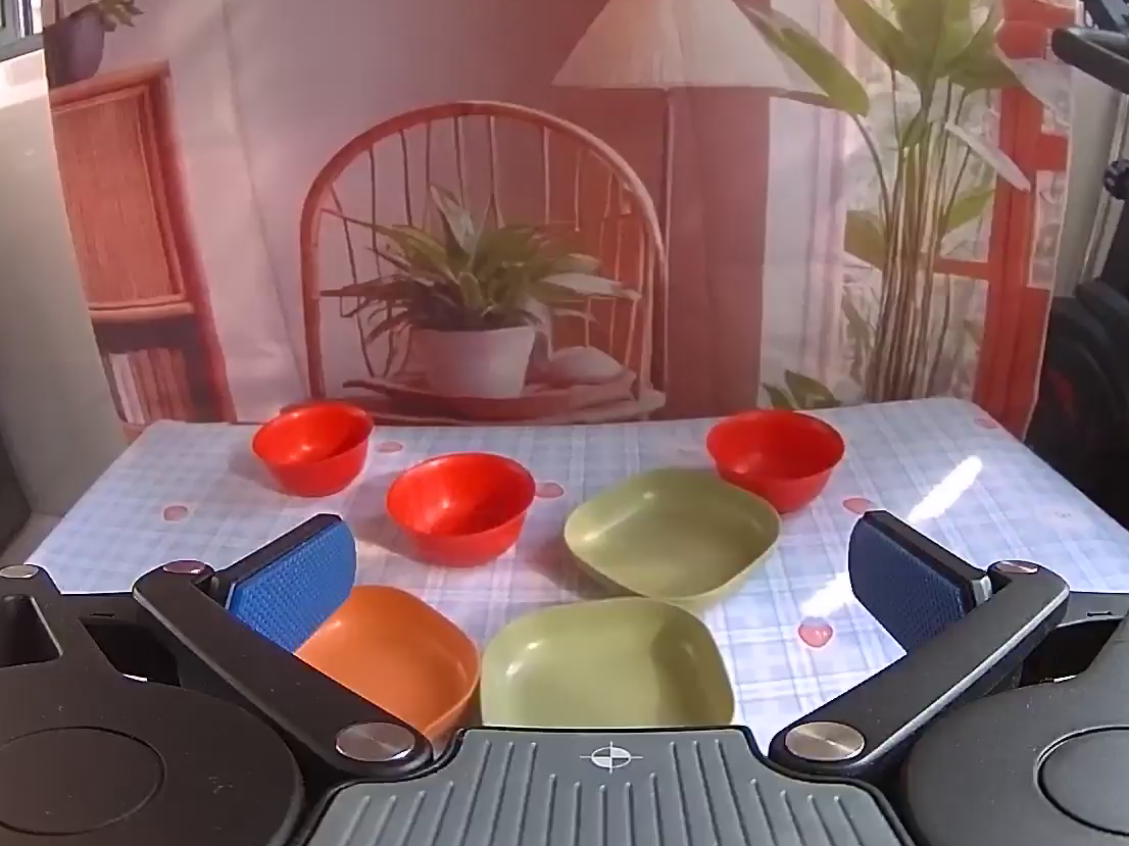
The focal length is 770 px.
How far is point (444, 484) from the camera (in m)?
0.628
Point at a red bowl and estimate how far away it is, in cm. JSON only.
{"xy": [463, 503], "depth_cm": 63.0}
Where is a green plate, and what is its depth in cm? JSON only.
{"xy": [611, 660], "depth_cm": 47.5}
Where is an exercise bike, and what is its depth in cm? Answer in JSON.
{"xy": [1127, 416], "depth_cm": 80.4}
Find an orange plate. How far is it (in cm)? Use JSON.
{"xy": [384, 646], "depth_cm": 48.3}
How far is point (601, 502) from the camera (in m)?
0.607
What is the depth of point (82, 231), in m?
0.794
